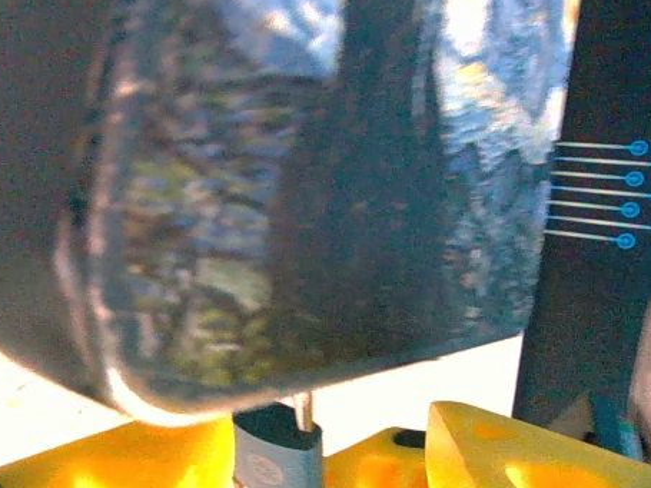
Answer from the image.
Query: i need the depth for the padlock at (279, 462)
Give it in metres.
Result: roughly 0.131m
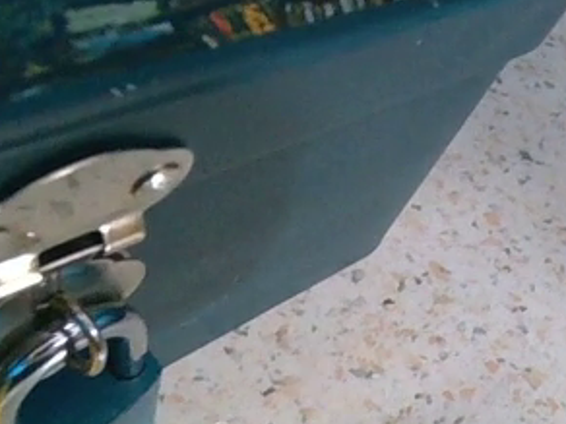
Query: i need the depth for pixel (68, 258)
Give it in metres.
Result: roughly 0.075m
